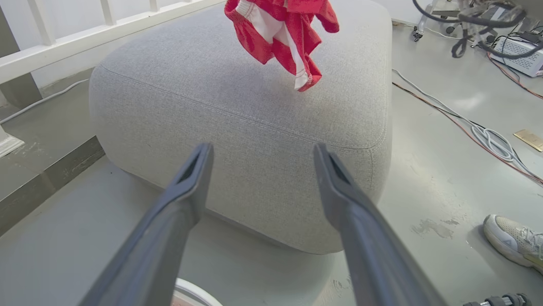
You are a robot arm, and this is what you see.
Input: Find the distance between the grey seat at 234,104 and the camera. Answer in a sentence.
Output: The depth is 36.4 cm.
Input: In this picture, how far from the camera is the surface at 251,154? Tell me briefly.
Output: Looks like 36.1 cm.
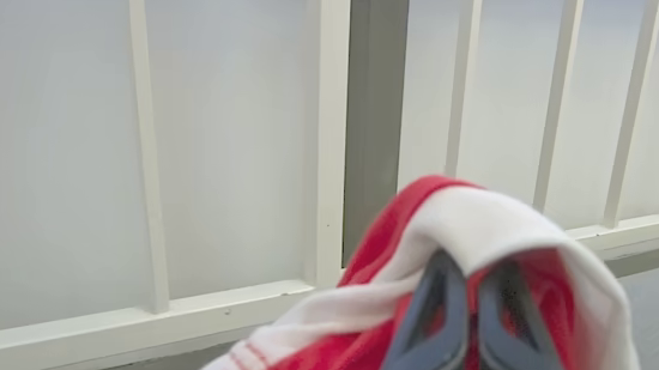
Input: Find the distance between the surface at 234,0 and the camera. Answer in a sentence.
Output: The depth is 90.7 cm.
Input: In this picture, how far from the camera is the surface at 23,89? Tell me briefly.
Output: Looks like 83.7 cm.
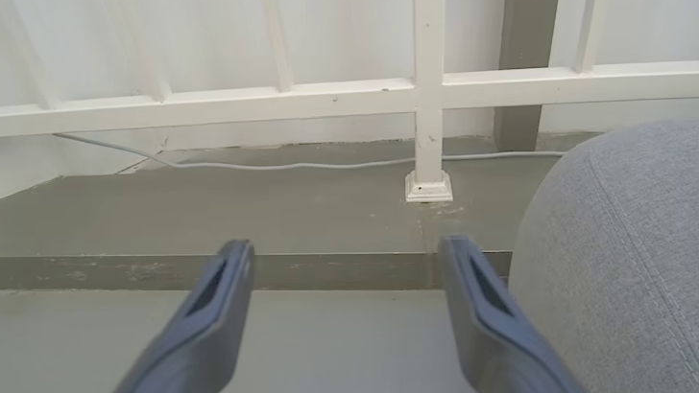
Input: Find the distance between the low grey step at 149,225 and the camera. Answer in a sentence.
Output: The depth is 76.0 cm.
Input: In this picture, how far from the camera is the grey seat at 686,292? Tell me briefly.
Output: Looks like 24.2 cm.
